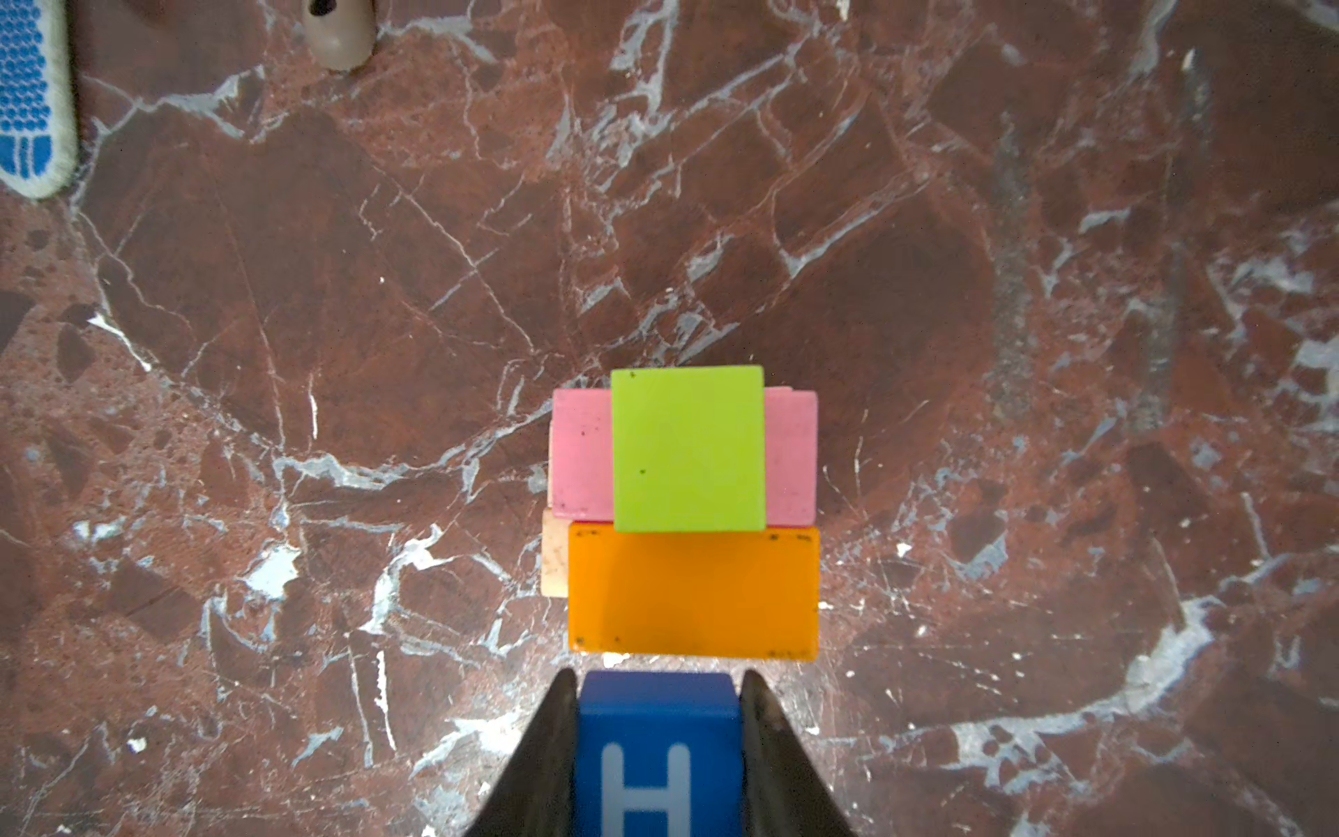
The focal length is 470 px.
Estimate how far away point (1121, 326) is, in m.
0.143
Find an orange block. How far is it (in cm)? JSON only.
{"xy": [708, 594], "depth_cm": 10.7}
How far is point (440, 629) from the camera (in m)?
0.158
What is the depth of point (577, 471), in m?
0.108
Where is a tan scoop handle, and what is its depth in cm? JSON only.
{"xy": [332, 42], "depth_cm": 14.8}
